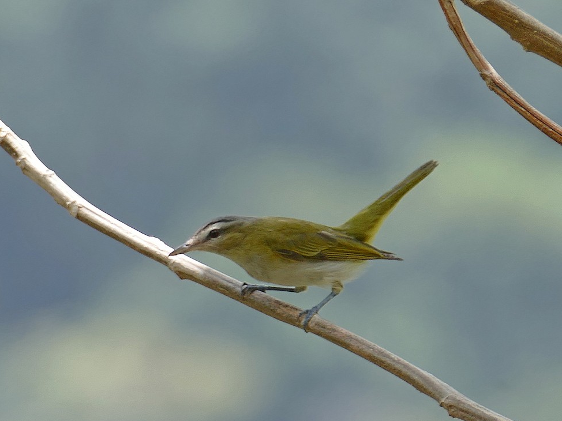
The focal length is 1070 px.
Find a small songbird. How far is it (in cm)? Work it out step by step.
Location: (301, 245)
Edge pixels: (170, 254), (436, 165)
Size in pixels = sqrt((436 - 170)**2 + (254 - 165)**2) = 280 px
Actual size ~ 12.7 cm
Distance = focal length * actual size / size in pixels = 1070 * 12.7 / 280 = 48.5 cm
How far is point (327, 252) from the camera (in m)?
0.49
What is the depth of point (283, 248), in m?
0.48
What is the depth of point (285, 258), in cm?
47.7
